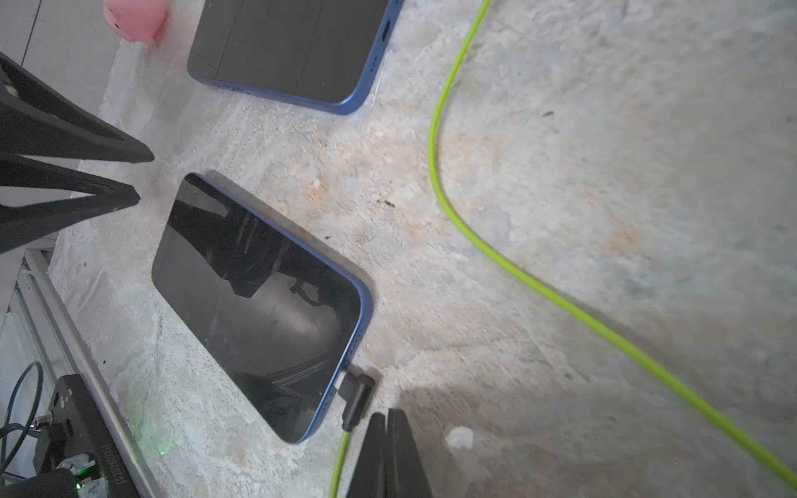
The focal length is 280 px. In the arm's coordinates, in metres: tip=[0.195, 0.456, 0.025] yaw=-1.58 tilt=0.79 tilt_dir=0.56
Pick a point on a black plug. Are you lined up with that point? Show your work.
Black plug: pixel (355, 389)
Where the gripper would land, going straight down: (399, 416)
Error right in the image ≈ -0.015 m
Error up in the image ≈ 0.009 m
Image right, in the arm's axes = (cos(yaw), sin(yaw)) = (cos(-1.58), sin(-1.58)) = (-0.009, -1.000)
Image up, in the arm's axes = (-sin(yaw), cos(yaw)) = (1.000, -0.009)
Move = error right × image right + error up × image up = -0.015 × (-0.009, -1.000) + 0.009 × (1.000, -0.009) = (0.009, 0.015) m
Goal = tip + move = (0.195, 0.456) + (0.009, 0.015) = (0.204, 0.471) m
Length of the move = √(0.009² + 0.015²) = 0.017 m
Lined up (within 0.02 m)? 0.017 < 0.02, so yes
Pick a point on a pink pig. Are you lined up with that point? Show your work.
Pink pig: pixel (134, 18)
Where the gripper would land, going straight down: (399, 416)
Error right in the image ≈ -0.215 m
Error up in the image ≈ 0.249 m
Image right, in the arm's axes = (cos(yaw), sin(yaw)) = (cos(-1.58), sin(-1.58)) = (-0.009, -1.000)
Image up, in the arm's axes = (-sin(yaw), cos(yaw)) = (1.000, -0.009)
Move = error right × image right + error up × image up = -0.215 × (-0.009, -1.000) + 0.249 × (1.000, -0.009) = (0.251, 0.213) m
Goal = tip + move = (0.195, 0.456) + (0.251, 0.213) = (0.446, 0.669) m
Length of the move = √(0.251² + 0.213²) = 0.329 m
Lined up (within 0.02 m)? 0.329 ≥ 0.02, so no
